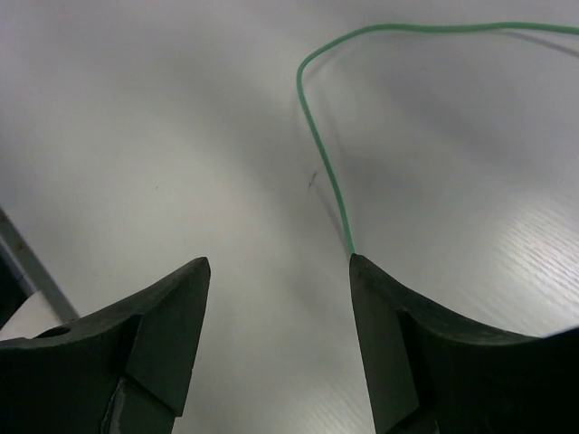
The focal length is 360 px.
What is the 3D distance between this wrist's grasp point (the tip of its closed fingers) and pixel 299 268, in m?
0.07

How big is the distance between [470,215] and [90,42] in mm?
345

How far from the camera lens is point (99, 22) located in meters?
0.32

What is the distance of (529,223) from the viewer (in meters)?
0.19

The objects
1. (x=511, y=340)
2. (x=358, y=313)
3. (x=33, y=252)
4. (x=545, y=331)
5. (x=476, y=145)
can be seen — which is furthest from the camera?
(x=33, y=252)

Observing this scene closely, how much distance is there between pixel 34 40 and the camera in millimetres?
344

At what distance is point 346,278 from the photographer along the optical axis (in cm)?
21.2

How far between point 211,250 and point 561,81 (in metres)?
0.23

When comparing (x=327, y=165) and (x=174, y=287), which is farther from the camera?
(x=327, y=165)

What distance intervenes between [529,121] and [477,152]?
32mm

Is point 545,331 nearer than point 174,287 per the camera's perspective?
No

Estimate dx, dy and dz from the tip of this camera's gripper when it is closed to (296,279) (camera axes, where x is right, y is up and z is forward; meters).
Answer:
(0.008, -0.018, 0.071)

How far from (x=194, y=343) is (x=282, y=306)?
9.8cm

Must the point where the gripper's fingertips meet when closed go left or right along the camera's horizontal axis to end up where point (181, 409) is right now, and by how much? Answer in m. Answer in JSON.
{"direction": "left", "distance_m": 0.030}

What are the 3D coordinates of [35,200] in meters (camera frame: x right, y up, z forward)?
(-0.218, 0.017, 0.301)

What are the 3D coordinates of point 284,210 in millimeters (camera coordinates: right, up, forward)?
(-4, 6, 232)

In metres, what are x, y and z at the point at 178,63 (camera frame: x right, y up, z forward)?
(-0.090, 0.124, 0.283)

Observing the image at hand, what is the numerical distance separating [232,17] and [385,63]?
130 millimetres

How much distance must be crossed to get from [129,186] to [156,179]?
0.02 m

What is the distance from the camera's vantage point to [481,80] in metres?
0.21

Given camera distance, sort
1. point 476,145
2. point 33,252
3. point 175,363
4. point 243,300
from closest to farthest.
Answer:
point 175,363 < point 476,145 < point 243,300 < point 33,252

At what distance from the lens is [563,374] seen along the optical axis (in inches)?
1.48

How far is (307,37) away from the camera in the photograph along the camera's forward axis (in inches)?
9.94

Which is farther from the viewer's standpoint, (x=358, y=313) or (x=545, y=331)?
(x=545, y=331)

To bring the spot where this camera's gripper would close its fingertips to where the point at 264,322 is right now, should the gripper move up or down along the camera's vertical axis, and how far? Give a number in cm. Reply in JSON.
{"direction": "down", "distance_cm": 4.4}

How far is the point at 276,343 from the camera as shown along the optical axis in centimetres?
21.6

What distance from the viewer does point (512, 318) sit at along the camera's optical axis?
182mm
